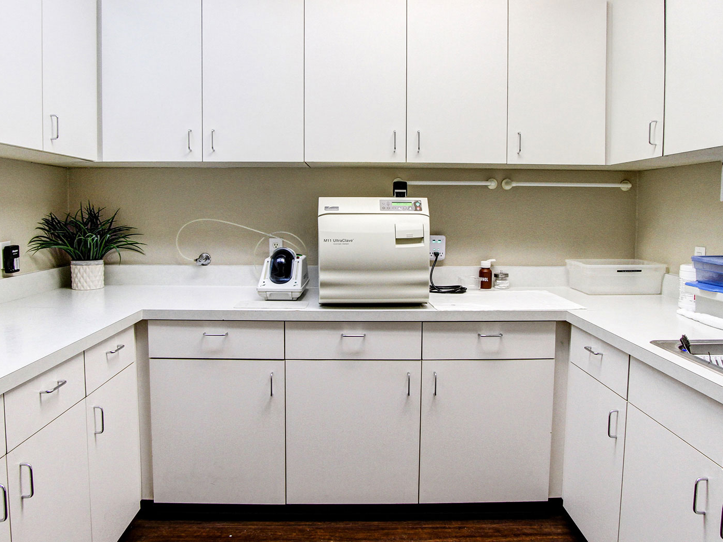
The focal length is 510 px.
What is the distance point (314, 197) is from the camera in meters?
2.51

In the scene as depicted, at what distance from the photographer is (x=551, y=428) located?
2.00m

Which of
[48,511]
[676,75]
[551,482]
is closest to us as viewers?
[48,511]

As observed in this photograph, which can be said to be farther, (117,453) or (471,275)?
(471,275)

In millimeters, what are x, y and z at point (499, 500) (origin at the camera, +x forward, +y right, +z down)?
(2038, 559, 927)

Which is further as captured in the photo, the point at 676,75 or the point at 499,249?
the point at 499,249

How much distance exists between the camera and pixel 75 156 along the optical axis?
6.61ft

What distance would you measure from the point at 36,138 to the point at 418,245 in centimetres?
141

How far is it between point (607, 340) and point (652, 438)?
34cm

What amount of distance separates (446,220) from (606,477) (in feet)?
4.37

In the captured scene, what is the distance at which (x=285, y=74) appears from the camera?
2121 millimetres

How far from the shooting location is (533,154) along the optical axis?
2.16 meters

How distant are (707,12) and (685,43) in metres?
0.12

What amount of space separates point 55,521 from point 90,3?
76.1 inches

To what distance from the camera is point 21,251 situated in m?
2.18

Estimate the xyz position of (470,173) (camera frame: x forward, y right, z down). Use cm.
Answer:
(248, 54, -48)

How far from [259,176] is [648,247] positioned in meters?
1.94

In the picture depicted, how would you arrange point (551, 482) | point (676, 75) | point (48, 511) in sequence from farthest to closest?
point (551, 482)
point (676, 75)
point (48, 511)

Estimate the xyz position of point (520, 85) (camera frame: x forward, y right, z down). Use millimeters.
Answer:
(2130, 674, -783)

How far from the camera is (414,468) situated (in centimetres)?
201

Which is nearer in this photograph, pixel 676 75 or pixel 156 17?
pixel 676 75

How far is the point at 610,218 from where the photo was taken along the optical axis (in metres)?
2.54

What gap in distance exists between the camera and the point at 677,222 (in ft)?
7.33
